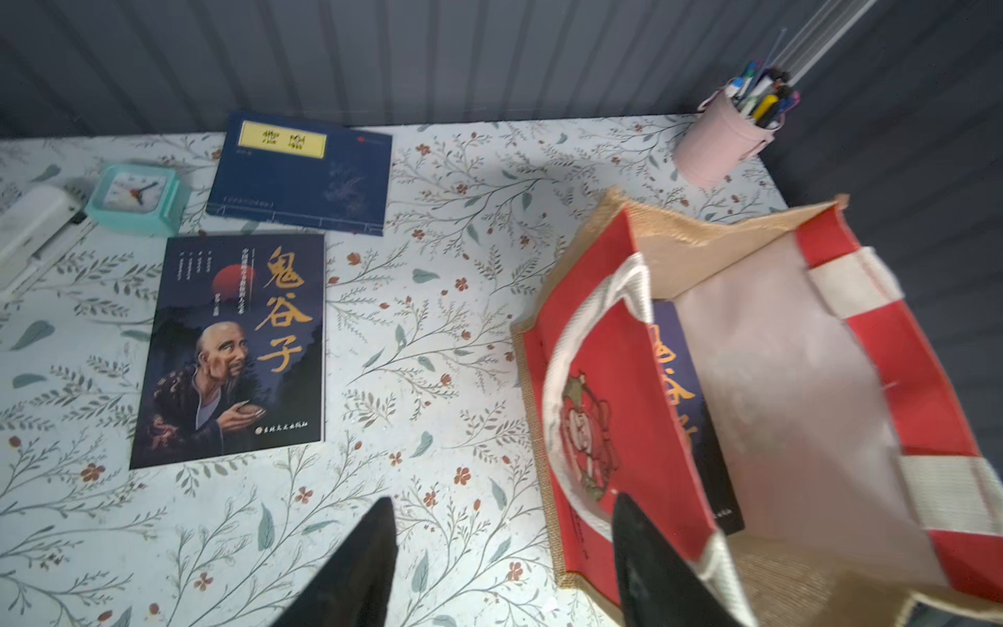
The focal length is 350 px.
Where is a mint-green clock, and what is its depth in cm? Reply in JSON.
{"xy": [137, 201], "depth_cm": 34.6}
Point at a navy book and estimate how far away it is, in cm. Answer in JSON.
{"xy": [304, 173], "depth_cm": 41.9}
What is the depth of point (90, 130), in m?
0.407
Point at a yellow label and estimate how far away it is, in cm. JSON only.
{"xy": [259, 136], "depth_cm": 41.8}
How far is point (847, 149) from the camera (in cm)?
54.6
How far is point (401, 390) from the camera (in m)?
0.371
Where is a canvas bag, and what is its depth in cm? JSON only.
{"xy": [869, 488], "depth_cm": 26.2}
